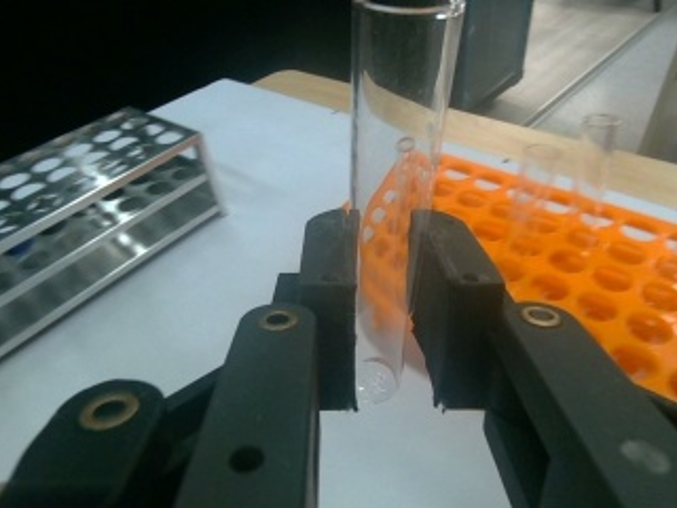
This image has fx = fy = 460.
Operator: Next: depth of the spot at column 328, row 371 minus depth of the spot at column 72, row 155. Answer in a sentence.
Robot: My estimate is -24.9 centimetres.
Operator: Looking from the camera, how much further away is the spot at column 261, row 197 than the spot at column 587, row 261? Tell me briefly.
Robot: Close to 16.2 centimetres.
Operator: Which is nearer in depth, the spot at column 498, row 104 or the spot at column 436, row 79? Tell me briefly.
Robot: Going with the spot at column 436, row 79.
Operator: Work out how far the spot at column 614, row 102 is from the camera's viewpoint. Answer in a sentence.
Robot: It's roughly 188.3 centimetres from the lens.
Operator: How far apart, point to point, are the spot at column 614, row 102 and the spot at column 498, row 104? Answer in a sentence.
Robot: It's about 47.4 centimetres.
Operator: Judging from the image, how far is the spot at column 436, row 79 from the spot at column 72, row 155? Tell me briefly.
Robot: ~33.7 centimetres
